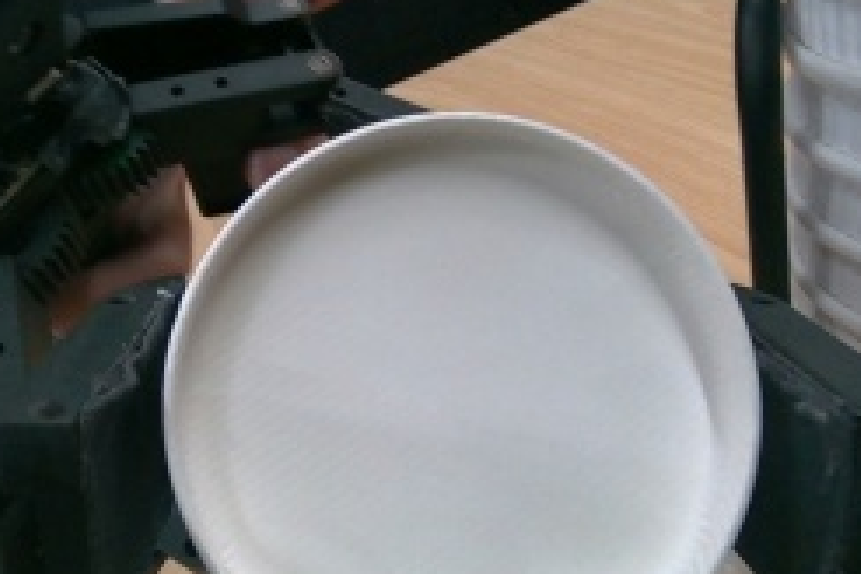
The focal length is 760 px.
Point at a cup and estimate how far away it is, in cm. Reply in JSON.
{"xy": [463, 404], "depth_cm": 7.4}
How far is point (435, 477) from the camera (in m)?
0.072
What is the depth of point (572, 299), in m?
0.077
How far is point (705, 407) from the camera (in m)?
0.074
